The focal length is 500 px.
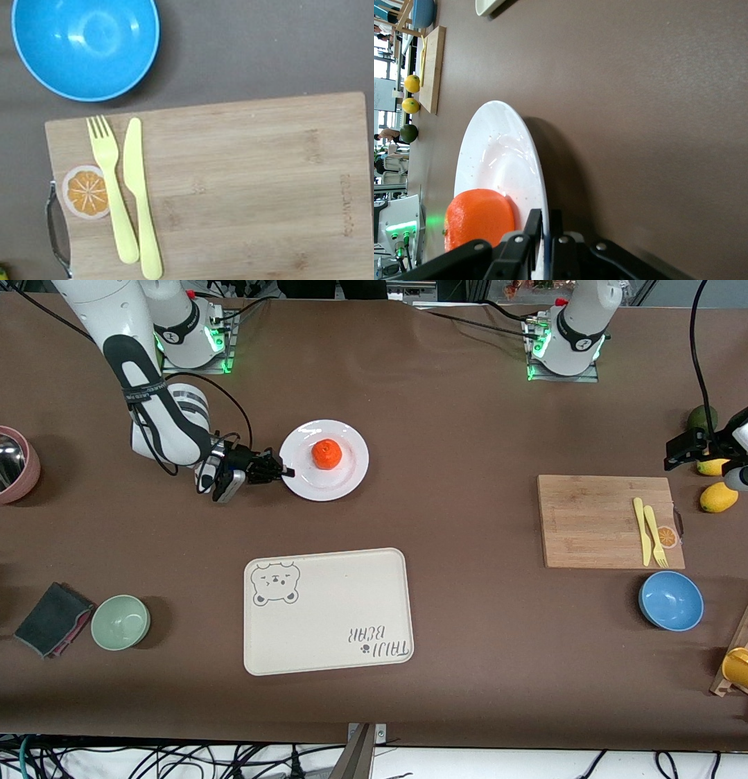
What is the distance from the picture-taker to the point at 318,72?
50.6cm

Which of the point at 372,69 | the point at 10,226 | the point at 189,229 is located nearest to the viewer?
the point at 372,69

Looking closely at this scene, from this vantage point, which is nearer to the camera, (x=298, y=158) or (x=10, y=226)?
(x=298, y=158)

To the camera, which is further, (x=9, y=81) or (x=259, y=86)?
(x=9, y=81)

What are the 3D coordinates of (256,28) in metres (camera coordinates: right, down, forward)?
(0.072, -0.113, 0.512)

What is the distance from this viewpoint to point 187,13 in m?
0.52

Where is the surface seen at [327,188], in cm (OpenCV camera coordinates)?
(14.6, 5.0, 50.3)

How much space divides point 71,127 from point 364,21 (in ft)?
1.04

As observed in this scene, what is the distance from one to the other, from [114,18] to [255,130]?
177 millimetres

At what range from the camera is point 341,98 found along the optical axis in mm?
492

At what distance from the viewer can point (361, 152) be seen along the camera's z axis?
0.49 meters

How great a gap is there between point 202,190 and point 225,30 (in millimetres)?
167

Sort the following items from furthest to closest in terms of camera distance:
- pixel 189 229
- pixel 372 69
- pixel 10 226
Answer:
pixel 10 226
pixel 189 229
pixel 372 69

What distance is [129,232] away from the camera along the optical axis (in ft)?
1.76

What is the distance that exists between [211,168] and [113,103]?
0.12 m

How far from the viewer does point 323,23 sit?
0.50 meters

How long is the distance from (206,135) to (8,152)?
0.21 m

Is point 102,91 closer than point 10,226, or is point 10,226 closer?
point 102,91

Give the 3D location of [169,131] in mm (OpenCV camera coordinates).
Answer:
(-17, -8, 524)

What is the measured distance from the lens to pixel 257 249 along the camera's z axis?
0.52 metres

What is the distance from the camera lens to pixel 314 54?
0.51 m

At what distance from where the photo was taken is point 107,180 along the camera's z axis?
533 mm

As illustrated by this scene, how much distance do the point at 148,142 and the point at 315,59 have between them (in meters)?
0.19
